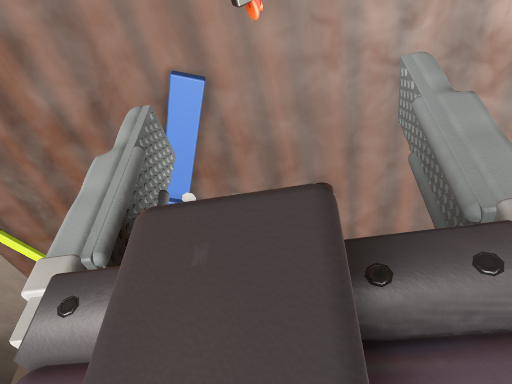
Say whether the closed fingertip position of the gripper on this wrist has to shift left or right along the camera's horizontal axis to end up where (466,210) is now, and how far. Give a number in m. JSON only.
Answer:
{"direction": "right", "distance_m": 0.040}

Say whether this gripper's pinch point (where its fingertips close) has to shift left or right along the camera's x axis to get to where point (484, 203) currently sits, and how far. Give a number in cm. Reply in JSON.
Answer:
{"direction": "right", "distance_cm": 4.3}

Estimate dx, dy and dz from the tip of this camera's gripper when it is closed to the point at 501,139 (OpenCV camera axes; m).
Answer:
(0.054, 0.019, -0.058)

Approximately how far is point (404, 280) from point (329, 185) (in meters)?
0.393

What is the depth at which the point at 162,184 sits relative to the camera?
6.01 inches

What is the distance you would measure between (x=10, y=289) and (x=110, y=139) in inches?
79.48

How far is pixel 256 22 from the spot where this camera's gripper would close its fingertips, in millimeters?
202

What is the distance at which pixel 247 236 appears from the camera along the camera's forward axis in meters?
0.052

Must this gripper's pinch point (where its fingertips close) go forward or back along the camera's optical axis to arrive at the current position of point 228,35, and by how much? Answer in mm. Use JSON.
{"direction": "forward", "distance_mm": 177}

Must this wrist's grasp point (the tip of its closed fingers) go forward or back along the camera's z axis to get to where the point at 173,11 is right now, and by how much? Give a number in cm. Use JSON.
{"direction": "forward", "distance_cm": 16.2}

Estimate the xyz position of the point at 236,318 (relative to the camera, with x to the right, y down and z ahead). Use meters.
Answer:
(-0.002, 0.014, 0.044)

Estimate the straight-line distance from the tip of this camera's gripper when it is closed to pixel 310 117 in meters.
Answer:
0.244

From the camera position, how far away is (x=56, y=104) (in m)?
0.378

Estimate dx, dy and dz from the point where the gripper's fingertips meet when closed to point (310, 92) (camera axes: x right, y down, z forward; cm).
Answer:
(4.4, -6.3, 21.5)

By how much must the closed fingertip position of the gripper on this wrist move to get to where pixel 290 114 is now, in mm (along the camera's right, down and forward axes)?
(27, -45, 233)

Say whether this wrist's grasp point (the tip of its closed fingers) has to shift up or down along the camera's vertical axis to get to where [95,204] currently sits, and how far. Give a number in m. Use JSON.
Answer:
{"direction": "down", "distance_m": 0.036}

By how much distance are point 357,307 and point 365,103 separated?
344 mm

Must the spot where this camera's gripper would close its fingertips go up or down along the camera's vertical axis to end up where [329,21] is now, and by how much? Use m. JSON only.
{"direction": "up", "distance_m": 0.111}

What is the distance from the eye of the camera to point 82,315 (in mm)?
76

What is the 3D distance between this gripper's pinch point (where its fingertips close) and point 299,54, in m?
0.211
